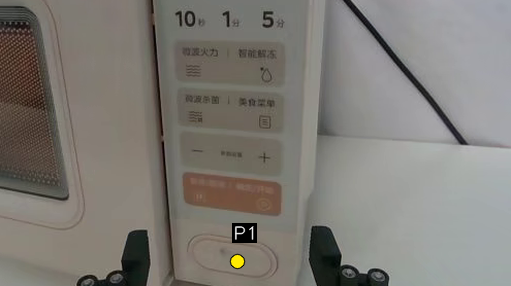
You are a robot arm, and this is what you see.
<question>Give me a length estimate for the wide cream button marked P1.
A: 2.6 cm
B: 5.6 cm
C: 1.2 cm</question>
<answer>B</answer>
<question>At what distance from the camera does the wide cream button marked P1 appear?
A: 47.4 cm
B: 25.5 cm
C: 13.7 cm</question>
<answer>B</answer>
